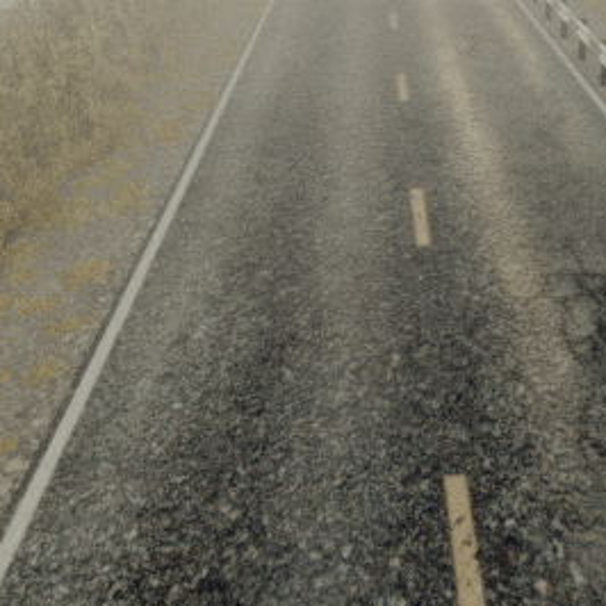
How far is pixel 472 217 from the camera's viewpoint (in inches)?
384

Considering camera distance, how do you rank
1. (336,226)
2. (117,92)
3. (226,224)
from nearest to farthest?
(336,226), (226,224), (117,92)

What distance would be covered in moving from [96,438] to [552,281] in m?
5.07

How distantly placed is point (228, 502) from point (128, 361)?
8.80 ft

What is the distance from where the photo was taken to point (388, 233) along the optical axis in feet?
31.9

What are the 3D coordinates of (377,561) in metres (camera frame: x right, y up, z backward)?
(0.56, -1.92, -5.25)

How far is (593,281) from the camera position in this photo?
803cm

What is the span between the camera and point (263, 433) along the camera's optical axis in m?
6.77

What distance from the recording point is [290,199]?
11.1 m

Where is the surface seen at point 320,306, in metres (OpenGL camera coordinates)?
(0.25, -0.06, -8.46)

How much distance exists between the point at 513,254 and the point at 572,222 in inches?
47.4

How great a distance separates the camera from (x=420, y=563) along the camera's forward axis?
5.15 meters

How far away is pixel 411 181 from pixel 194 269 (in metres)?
3.49

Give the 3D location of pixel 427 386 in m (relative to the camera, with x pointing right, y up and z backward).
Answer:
(1.21, -0.80, -6.88)

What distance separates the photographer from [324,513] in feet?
18.9

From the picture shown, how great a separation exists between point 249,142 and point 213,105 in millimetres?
2729

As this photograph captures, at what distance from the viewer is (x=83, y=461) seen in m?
7.02

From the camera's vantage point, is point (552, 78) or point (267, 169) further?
point (552, 78)

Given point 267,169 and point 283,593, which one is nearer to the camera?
point 283,593

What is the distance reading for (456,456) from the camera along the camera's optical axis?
600 cm

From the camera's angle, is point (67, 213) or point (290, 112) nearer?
point (67, 213)

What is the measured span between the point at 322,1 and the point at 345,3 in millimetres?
987

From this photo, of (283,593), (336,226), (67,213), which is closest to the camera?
(283,593)
